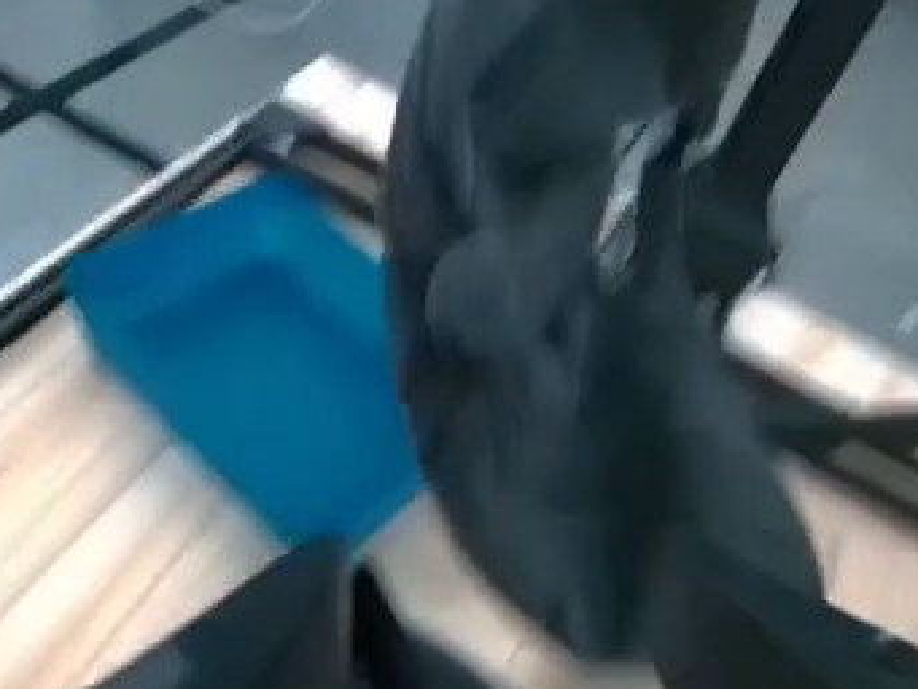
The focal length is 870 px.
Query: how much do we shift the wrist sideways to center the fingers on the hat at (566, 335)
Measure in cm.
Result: Measured sideways from the fingers, the position of the hat at (566, 335) is 1.3 centimeters right.
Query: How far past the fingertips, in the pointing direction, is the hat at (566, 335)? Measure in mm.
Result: For the fingertips to be even with the hat at (566, 335), the arm must advance 45 millimeters.
